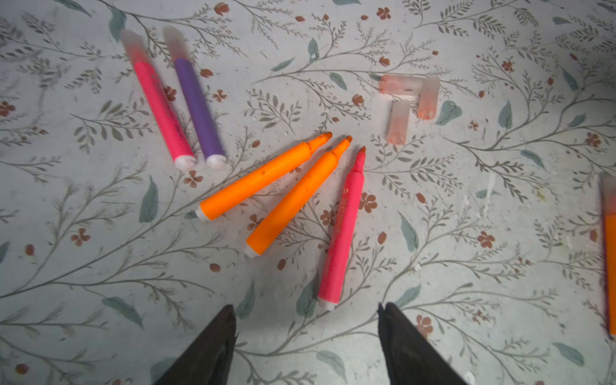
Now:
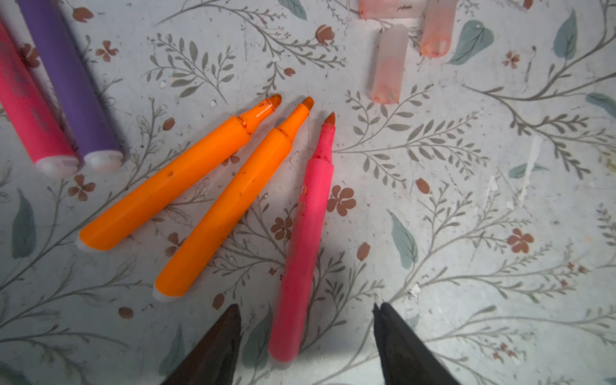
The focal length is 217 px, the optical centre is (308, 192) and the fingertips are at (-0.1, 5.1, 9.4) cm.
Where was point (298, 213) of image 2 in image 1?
[341, 207]
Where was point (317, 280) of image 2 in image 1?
[350, 255]
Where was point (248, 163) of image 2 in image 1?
[311, 171]
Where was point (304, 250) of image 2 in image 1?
[345, 232]
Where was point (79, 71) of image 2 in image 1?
[203, 105]
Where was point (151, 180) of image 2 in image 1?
[249, 175]
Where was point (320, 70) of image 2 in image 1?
[355, 120]
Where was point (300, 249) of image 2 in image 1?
[342, 231]
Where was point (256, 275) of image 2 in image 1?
[308, 248]
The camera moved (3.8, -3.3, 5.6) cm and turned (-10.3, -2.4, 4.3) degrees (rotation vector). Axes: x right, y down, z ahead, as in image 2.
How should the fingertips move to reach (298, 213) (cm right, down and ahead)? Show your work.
Same point in image 1: (341, 207)
Lens distortion: small
Without the rotation = (341, 207) rotated by (10.3, 2.4, -4.3) degrees = (350, 165)
Disparity in x = 350 - 298 = 52 px
Pixels from centre = 350 - 308 = 42 px
Depth = (focal length * move right - pixels from centre * move ahead) / disparity = (217 * 3.8 - 42 * 5.6) / 52 = (824.6 - 235.2) / 52 = 589.4 / 52 = 11.3 cm
Right of the camera = (x - centre x) * depth / focal length = (298 - 308) * 11.3 / 217 = -0.5 cm
Down from the camera = (y - centre y) * depth / focal length = (213 - 192) * 11.3 / 217 = 1.1 cm
Offset = (right, down, depth) - fingertips = (-0.5, 1.1, 11.3) - (-0.1, 5.1, 9.4) = (-0.4, -4.0, 1.9) cm
Is that point where the fingertips would close? no
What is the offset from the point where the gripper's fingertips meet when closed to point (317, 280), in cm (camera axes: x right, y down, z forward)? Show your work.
Same point in image 1: (350, 255)
Lens distortion: small
Without the rotation = (350, 255) rotated by (10.3, 2.4, -4.3) degrees = (361, 211)
Disparity in y = 211 - 280 = -69 px
Pixels from centre = 211 - 192 = 19 px
Depth = (focal length * move down - pixels from centre * move ahead) / disparity = (217 * (-3.3) - 19 * 5.6) / (-69) = (-716.1 - 106.4) / (-69) = -822.5 / (-69) = 11.9 cm
Right of the camera ~ 0.5 cm
Down from the camera ~ 4.5 cm
Offset = (right, down, depth) - fingertips = (0.5, 4.5, 11.9) - (-0.1, 5.1, 9.4) = (0.6, -0.6, 2.5) cm
Is that point where the fingertips would close? no
